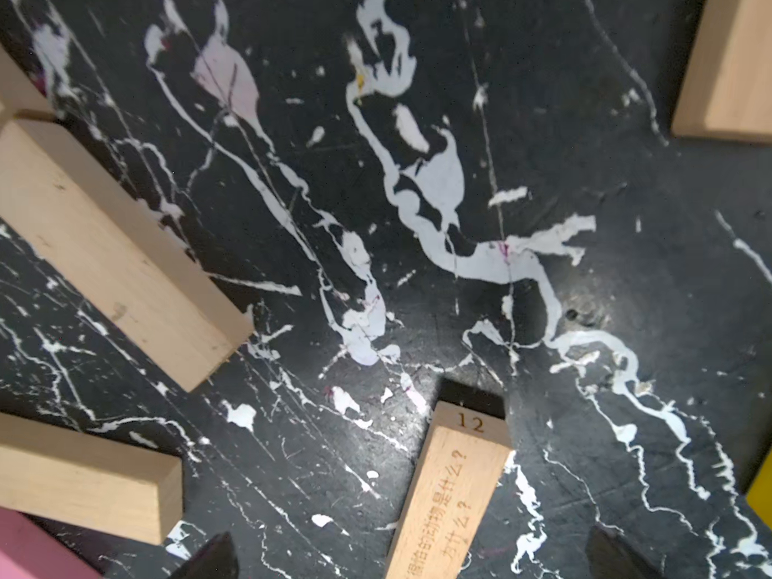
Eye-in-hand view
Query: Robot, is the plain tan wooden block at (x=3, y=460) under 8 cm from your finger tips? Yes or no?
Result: No
